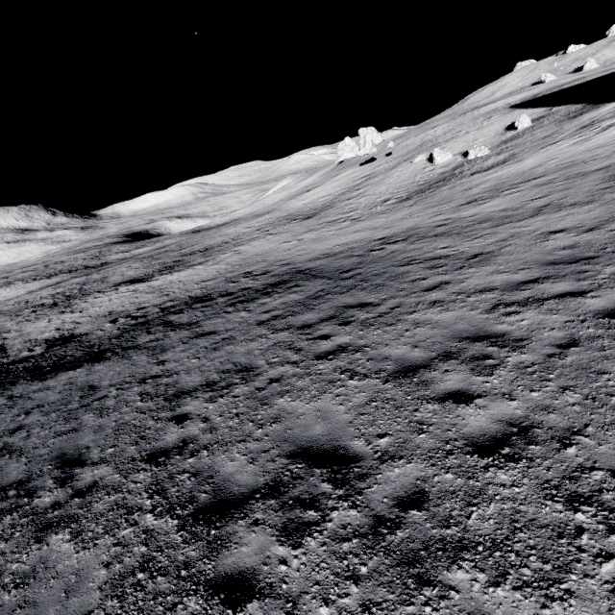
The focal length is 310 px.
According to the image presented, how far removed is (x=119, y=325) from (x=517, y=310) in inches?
734

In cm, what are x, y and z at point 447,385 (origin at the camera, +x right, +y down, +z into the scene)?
(250, 140, 549)

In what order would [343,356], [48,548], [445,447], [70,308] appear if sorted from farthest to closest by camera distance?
[70,308] → [343,356] → [48,548] → [445,447]

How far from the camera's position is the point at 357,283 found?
465 inches

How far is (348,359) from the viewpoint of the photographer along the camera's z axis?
7.22 meters

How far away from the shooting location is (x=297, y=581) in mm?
3416

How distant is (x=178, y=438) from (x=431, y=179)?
93.9 ft

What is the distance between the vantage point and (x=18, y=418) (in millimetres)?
9484

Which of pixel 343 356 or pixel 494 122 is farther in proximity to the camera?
pixel 494 122

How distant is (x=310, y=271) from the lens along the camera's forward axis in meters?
15.8

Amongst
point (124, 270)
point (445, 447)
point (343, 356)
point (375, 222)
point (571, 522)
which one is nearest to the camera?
point (571, 522)

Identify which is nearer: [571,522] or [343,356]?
[571,522]

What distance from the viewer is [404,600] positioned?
3.01 metres

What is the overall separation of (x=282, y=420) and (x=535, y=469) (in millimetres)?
3959

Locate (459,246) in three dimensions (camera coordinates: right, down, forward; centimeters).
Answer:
(589, -236, 1189)

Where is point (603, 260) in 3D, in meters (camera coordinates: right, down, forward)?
(7.35, -1.16, 7.62)

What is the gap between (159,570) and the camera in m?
3.95

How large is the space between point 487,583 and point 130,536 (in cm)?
466

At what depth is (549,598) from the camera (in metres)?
2.73

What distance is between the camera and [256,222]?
159 ft

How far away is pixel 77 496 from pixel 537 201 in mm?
17883

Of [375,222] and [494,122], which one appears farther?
[494,122]

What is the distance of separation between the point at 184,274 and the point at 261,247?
294 inches
